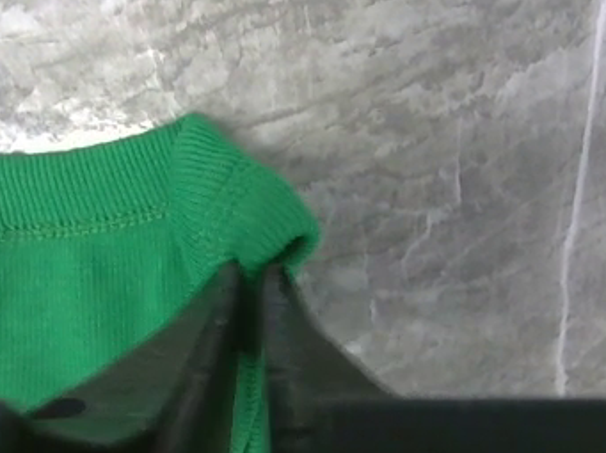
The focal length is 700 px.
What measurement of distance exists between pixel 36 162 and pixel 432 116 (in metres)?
0.100

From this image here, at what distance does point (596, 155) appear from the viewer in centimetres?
18.2

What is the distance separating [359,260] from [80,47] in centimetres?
8.9

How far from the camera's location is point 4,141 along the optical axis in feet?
0.566

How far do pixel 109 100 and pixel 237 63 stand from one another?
3.3cm

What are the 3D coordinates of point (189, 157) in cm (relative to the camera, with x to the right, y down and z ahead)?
(-2.7, -1.7, 16.5)

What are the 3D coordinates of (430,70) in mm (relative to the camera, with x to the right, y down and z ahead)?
(32, -39, 176)

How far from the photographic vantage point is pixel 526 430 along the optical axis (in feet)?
0.111

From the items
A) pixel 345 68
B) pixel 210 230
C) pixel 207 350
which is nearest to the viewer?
pixel 207 350

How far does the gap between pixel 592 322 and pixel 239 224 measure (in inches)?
4.02

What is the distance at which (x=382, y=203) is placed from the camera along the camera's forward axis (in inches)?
7.11

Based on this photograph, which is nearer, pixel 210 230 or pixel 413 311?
pixel 210 230

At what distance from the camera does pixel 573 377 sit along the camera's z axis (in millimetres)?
191

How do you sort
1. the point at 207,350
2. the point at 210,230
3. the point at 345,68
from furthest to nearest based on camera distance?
the point at 345,68 → the point at 210,230 → the point at 207,350

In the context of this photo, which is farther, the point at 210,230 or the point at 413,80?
the point at 413,80

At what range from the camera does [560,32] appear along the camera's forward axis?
17.6 cm

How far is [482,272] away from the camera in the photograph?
0.185 m

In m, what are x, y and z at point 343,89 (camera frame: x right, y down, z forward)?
(0.010, -0.034, 0.175)

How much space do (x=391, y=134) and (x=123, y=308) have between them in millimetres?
81

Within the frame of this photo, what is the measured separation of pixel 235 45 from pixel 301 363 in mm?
102

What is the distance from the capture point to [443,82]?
0.579ft

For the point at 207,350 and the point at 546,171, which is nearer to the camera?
the point at 207,350

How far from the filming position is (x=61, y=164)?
0.565 ft
